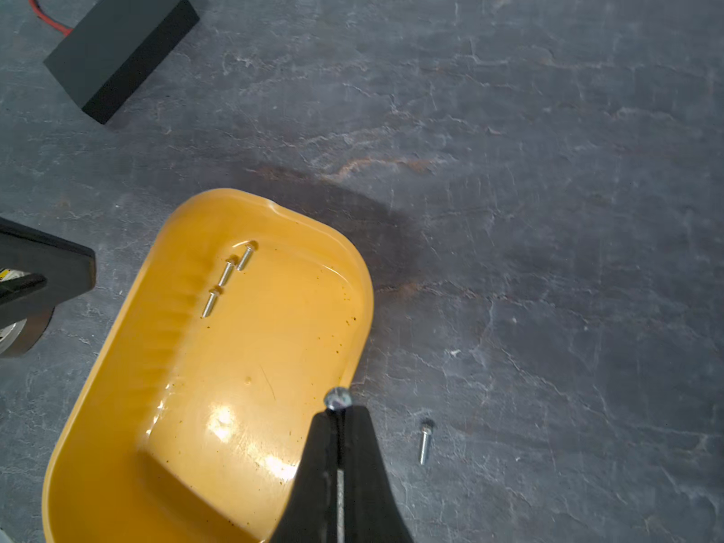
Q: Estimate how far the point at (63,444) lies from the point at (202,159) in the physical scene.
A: Looks like 9.4 inches.
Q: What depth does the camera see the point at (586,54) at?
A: About 10.4 inches.
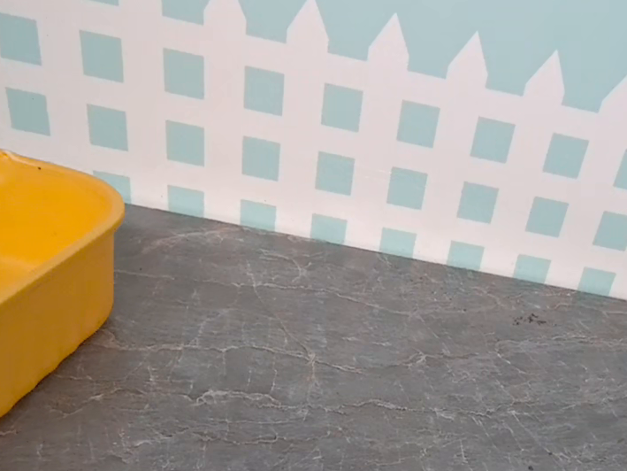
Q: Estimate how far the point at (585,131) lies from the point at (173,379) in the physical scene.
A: Looks like 14.2 inches.
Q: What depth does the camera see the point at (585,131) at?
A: About 18.4 inches.
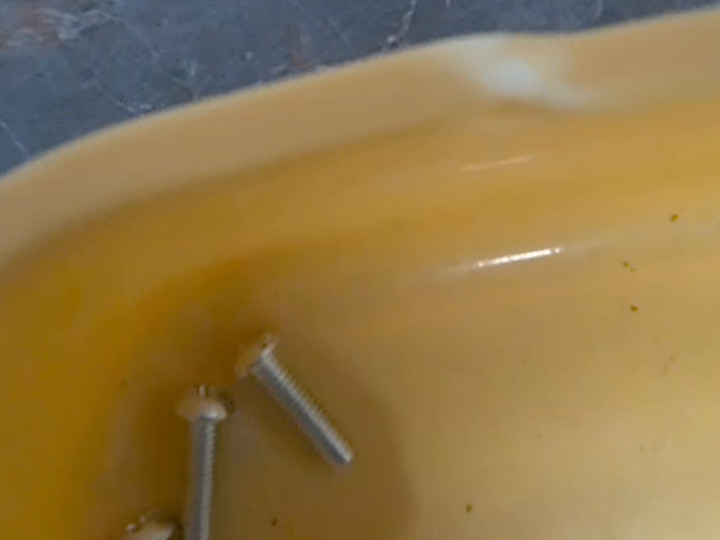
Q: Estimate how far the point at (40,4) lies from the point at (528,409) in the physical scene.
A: Looks like 4.1 inches.
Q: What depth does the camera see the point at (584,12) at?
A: About 4.7 inches.
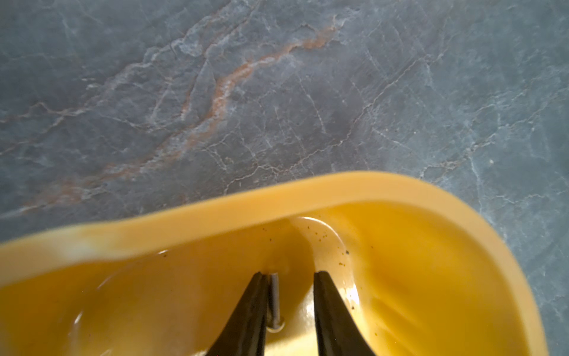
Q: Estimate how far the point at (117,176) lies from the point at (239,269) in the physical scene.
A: Looks like 2.7 inches.
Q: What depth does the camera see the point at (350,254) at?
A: About 4.2 inches.
